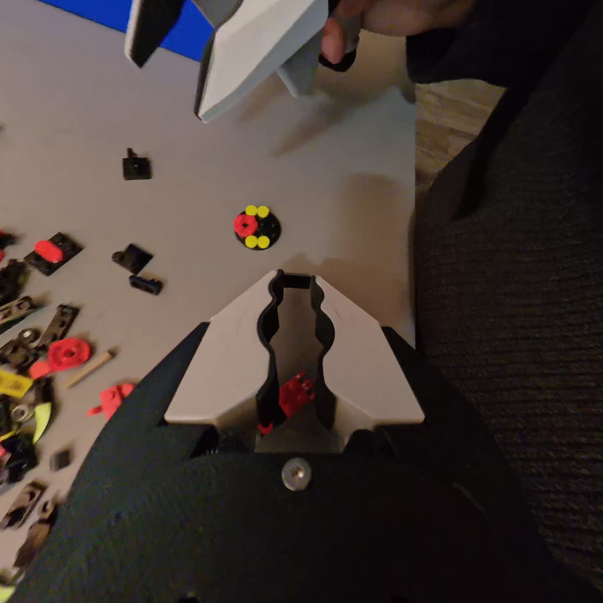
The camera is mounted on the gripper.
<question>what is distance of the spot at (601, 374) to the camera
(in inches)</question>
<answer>~4.2 inches</answer>
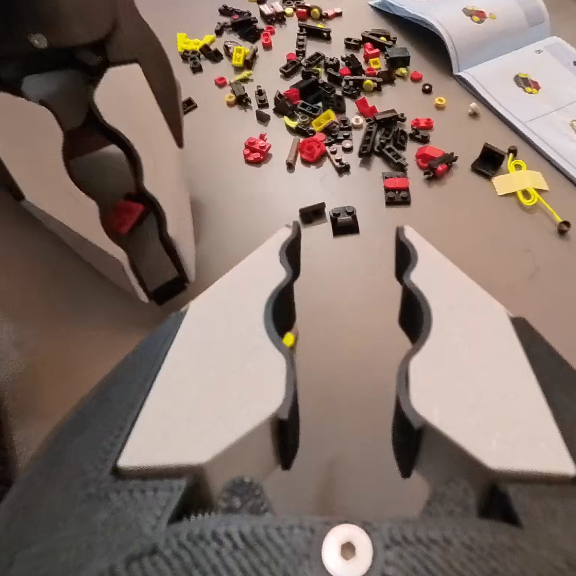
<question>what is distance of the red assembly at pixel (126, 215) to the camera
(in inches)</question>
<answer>~10.1 inches</answer>
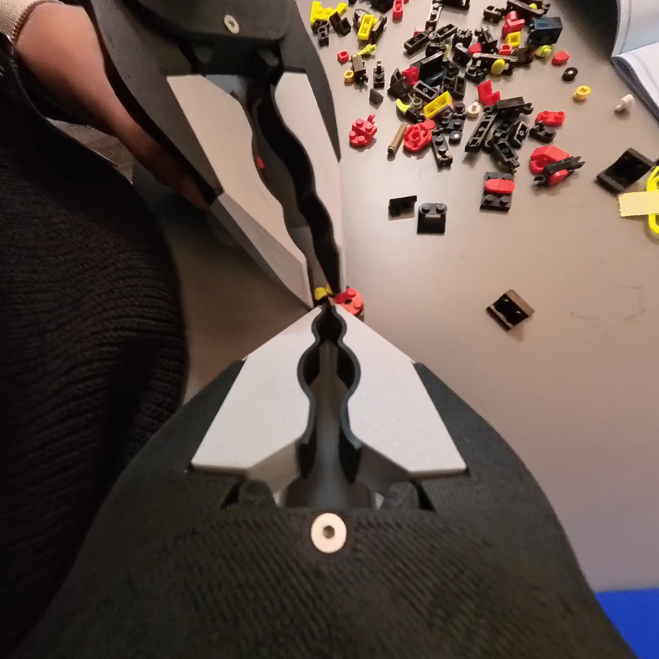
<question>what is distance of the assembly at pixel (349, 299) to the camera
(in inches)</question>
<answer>~6.4 inches</answer>
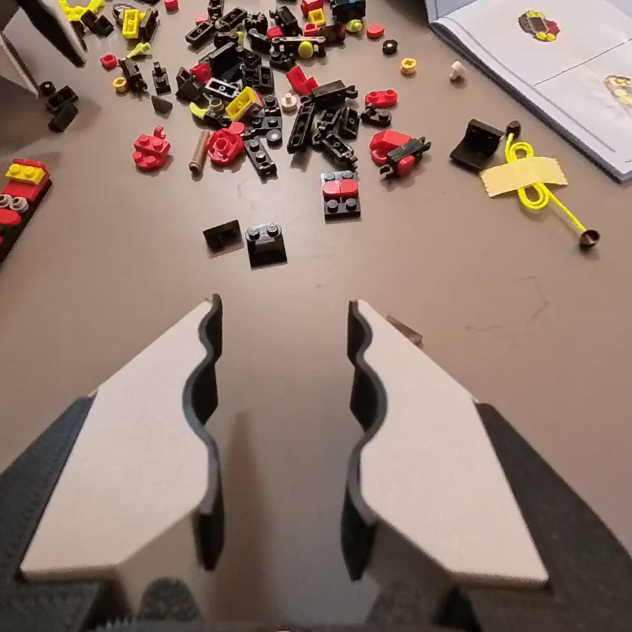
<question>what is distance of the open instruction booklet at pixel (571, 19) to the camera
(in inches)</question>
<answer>~10.2 inches</answer>
